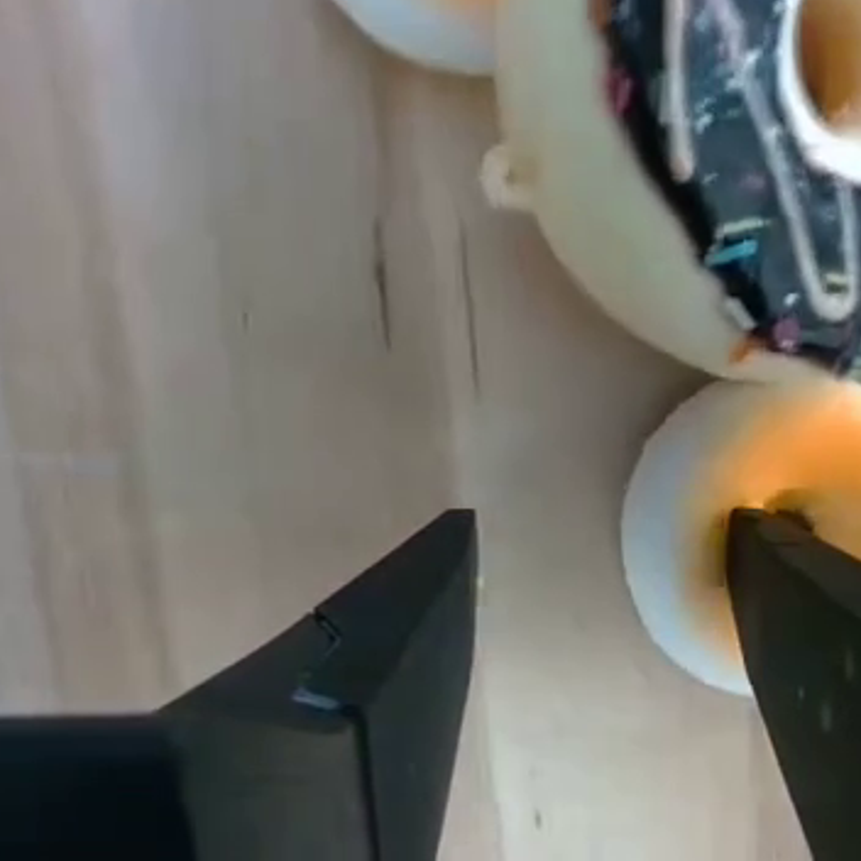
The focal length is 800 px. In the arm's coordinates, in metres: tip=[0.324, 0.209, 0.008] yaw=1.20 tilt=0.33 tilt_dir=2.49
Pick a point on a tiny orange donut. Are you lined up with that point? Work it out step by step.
Tiny orange donut: pixel (810, 448)
Going straight down, the gripper lands at: (600, 533)
Offset right in the image ≈ 0.029 m
Offset up in the image ≈ 0.013 m
Image right, in the arm's axes = (cos(yaw), sin(yaw)) = (cos(1.20), sin(1.20)) = (0.362, 0.932)
Image up, in the arm's axes = (-sin(yaw), cos(yaw)) = (-0.932, 0.362)
Move = offset right · image right + offset up · image up = 0.029 · (0.362, 0.932) + 0.013 · (-0.932, 0.362) = (-0.002, 0.032) m
Goal = tip + move = (0.324, 0.209) + (-0.002, 0.032) = (0.322, 0.241) m
Length of the move = √((-0.002)² + 0.032²) = 0.032 m
Lined up (within 0.02 m)? 0.032 ≥ 0.02, so no
